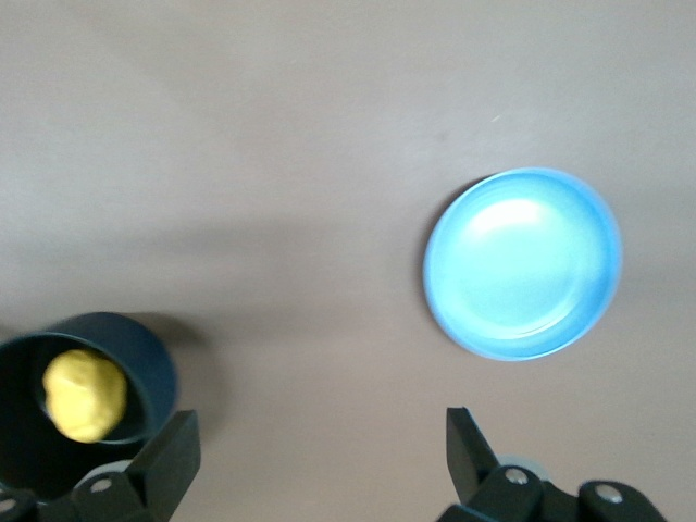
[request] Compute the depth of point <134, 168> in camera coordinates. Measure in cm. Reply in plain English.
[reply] Point <134, 168> lies at roughly 42.2 centimeters from the camera.
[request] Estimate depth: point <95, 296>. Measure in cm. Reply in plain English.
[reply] Point <95, 296> appears at a camera distance of 44.1 centimeters.
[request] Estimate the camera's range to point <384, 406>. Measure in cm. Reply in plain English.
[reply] Point <384, 406> appears at a camera distance of 47.1 centimeters.
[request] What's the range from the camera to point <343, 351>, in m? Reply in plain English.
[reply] The camera is separated from point <343, 351> by 0.459 meters.
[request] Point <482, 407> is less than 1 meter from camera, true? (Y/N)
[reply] Y.
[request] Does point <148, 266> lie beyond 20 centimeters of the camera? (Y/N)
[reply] Y.
